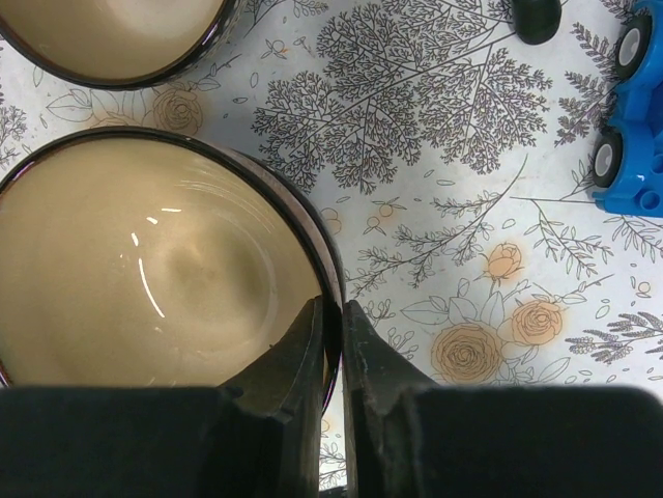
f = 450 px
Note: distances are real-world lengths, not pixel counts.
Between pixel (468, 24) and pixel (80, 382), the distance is 22.9 cm.
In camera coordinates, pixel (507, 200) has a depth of 22.6 cm.
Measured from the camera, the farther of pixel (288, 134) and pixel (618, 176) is pixel (288, 134).
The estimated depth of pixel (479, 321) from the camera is 24.4 cm.
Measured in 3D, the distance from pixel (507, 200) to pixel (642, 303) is 9.2 cm.
